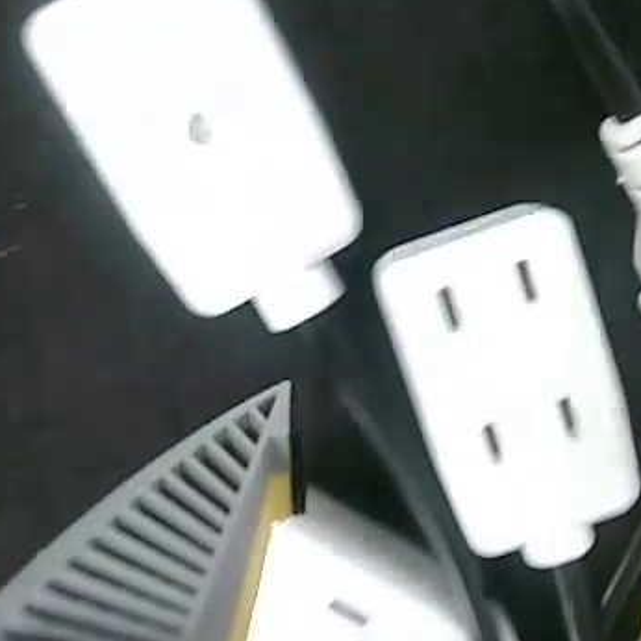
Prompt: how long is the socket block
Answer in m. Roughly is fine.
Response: 0.05

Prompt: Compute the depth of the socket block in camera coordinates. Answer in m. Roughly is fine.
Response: 0.11

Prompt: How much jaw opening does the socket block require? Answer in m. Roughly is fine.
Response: 0.03

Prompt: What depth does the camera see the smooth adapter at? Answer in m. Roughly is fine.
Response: 0.11

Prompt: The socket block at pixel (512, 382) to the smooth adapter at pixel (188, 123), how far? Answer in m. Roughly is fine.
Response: 0.05

